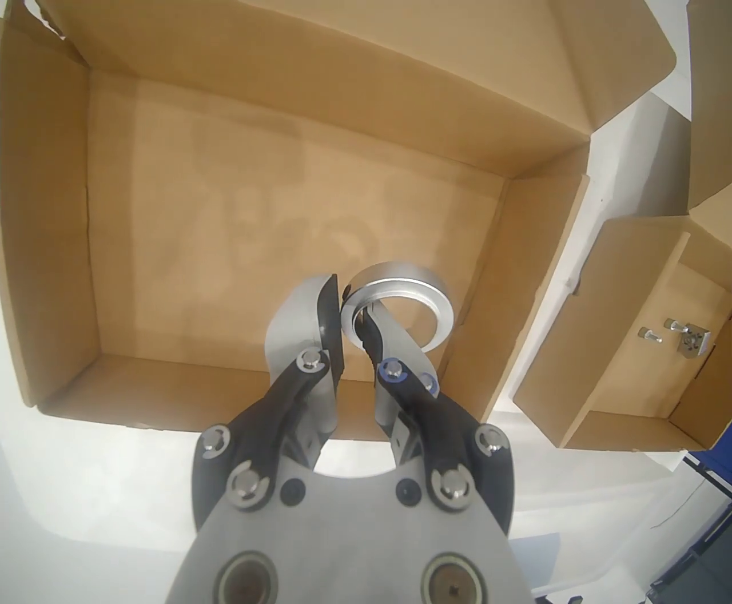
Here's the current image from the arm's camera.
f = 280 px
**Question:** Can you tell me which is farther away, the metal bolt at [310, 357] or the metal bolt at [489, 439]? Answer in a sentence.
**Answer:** The metal bolt at [310, 357] is deeper.

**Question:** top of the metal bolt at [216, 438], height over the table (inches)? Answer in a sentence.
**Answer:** Its top is 6.4 inches up.

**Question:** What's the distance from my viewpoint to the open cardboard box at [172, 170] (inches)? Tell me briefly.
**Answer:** Close to 7.1 inches.

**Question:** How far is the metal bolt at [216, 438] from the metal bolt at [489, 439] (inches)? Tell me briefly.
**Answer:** Around 2.8 inches.

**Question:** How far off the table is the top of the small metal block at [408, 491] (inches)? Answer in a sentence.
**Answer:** Its top is 7.2 inches up.

